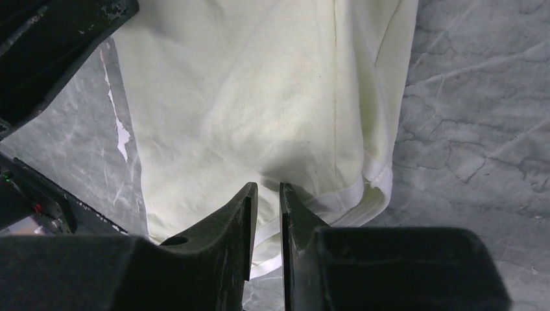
Query: What's the lateral misalignment of the cloth at pixel (264, 79) relative to the jaws, in metres?
Result: 0.001 to the left
Query: How far does the arm still need to advance before the fingertips are even with the cloth at pixel (264, 79), in metres? Leave out the unit.
Result: 0.019
